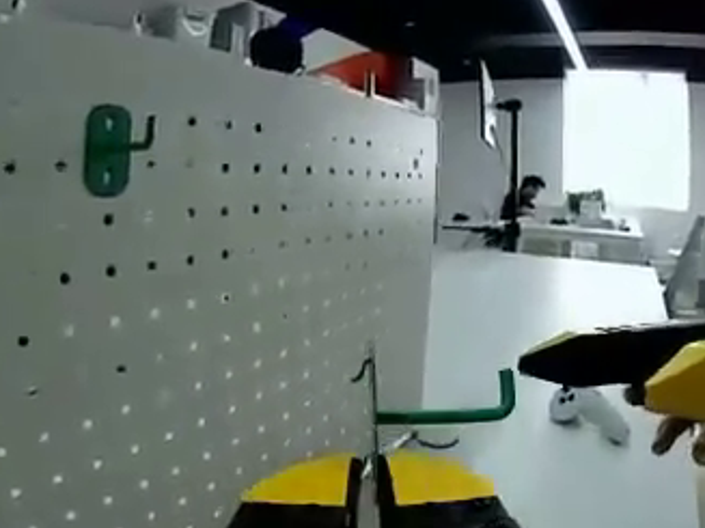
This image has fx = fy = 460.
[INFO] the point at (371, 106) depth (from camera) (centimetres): 37.8
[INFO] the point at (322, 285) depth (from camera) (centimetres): 35.1
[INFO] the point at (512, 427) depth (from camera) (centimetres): 53.5
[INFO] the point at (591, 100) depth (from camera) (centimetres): 473.3
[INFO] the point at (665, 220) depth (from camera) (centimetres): 444.6
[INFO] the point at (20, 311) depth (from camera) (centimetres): 16.6
